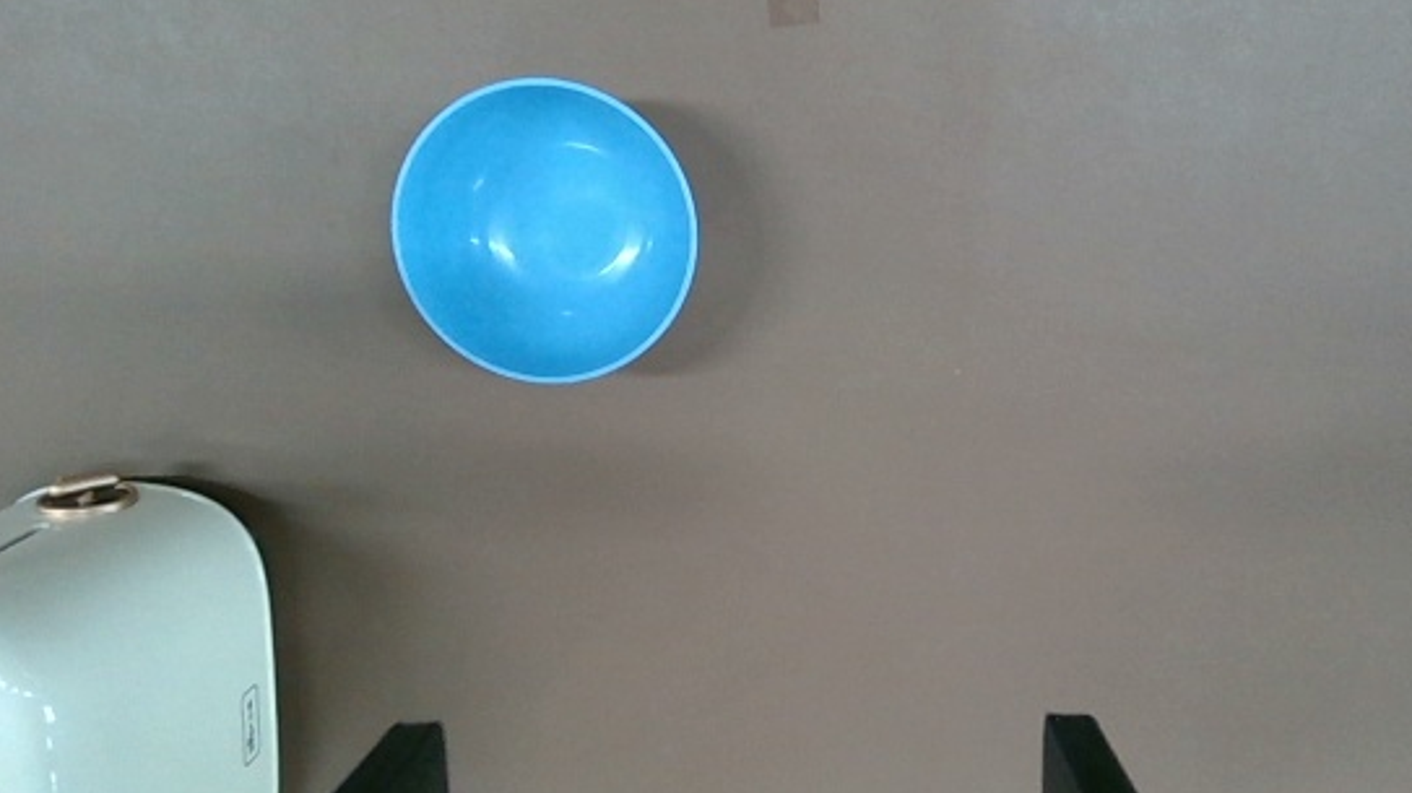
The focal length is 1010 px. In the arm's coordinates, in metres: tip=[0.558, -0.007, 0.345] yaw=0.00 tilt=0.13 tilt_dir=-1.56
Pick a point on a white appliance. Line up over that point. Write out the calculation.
White appliance: pixel (118, 700)
Spot straight below the gripper: (792, 326)
Gap right in the image ~ -0.280 m
Gap up in the image ~ -0.129 m
Image right, in the arm's axes = (cos(yaw), sin(yaw)) = (cos(0.00), sin(0.00)) = (1.000, 0.000)
Image up, in the arm's axes = (-sin(yaw), cos(yaw)) = (0.000, 1.000)
Move = gap right * image right + gap up * image up = -0.280 * (1.000, 0.000) + (-0.129) * (0.000, 1.000) = (-0.280, -0.129) m
Target = tip + move = (0.558, -0.007) + (-0.280, -0.129) = (0.278, -0.136) m
Length of the move = sqrt((-0.280)**2 + (-0.129)**2) = 0.308 m
Lined up before moving (within 0.02 m)? 0.308 >= 0.02, so no
